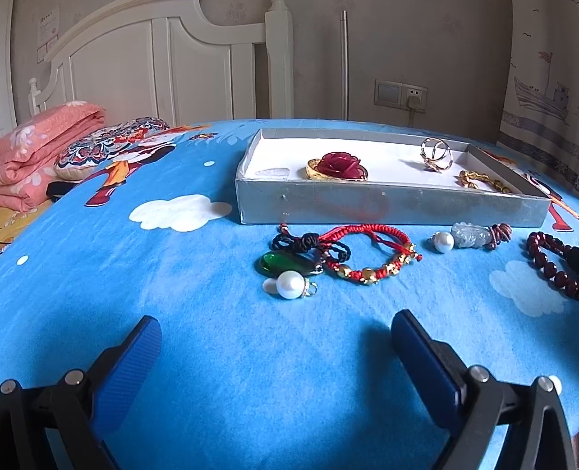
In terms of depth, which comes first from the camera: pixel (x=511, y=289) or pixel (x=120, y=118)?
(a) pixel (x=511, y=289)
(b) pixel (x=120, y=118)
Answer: a
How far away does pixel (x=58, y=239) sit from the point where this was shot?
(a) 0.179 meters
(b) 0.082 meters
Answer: a
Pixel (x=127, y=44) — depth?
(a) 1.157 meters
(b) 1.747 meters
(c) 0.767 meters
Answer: c
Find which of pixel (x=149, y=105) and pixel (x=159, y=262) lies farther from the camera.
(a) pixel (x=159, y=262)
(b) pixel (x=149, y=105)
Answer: b
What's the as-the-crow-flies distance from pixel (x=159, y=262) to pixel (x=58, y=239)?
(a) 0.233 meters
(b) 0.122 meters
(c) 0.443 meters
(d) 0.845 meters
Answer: b
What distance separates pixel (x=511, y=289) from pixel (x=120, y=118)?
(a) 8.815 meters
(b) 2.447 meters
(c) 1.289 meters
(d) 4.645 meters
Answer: c
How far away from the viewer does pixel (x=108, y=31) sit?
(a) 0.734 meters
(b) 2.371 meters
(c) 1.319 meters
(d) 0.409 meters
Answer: a
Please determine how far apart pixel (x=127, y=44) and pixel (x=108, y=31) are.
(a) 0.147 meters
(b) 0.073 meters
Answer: a
